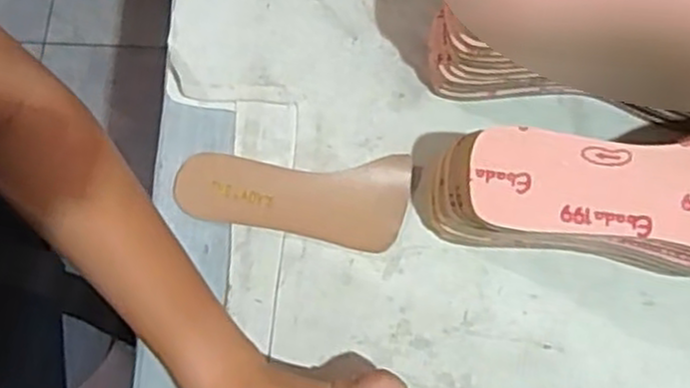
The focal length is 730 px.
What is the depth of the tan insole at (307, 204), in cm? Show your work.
Edges: (173, 198), (410, 199)
Physical size ≈ 16.0 cm
Apparent size = sqrt((410 - 173)^2 + (199 - 198)^2) = 237 px
Depth = focal length * physical size / apparent size = 730 * 16.0 / 237 = 49.3 cm
